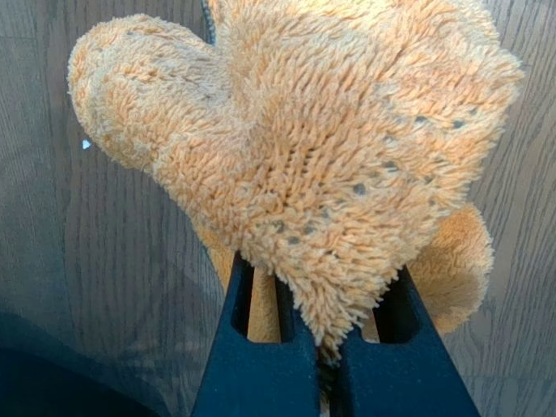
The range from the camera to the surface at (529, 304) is 509mm.
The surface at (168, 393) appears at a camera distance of 550mm.
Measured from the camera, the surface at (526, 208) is 465mm away.
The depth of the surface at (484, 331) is 523mm.
